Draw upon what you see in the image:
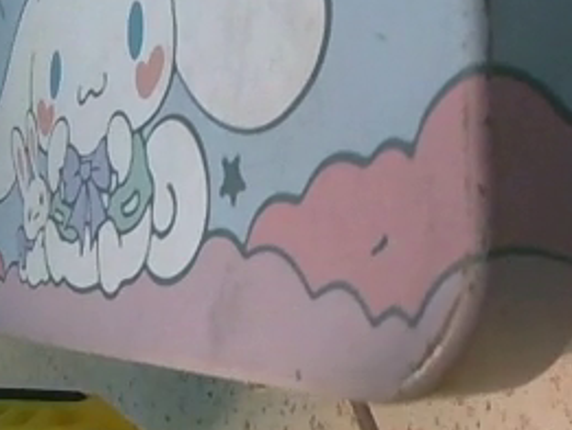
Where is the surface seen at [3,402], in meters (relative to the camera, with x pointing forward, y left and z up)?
(0.235, 0.072, -0.049)

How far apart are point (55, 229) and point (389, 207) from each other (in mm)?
87

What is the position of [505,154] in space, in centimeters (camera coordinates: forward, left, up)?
(6.6, -1.7, 0.5)

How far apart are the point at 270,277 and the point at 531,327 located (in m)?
0.030

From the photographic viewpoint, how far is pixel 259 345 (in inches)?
3.60

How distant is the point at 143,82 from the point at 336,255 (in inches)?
1.98

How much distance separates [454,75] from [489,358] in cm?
2.3

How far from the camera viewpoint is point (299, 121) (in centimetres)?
8.7

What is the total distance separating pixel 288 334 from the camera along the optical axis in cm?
8.7

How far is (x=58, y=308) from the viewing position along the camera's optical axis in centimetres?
14.5

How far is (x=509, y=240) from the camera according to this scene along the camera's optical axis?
6.6 cm

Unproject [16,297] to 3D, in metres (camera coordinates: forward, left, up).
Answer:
(0.165, 0.048, -0.015)

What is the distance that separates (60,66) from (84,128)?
16 millimetres

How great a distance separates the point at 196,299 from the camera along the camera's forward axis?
4.10 inches

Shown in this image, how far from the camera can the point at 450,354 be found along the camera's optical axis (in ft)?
0.226

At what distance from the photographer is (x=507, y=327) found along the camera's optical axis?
69mm

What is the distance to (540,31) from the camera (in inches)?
2.69

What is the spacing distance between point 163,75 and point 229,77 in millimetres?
17
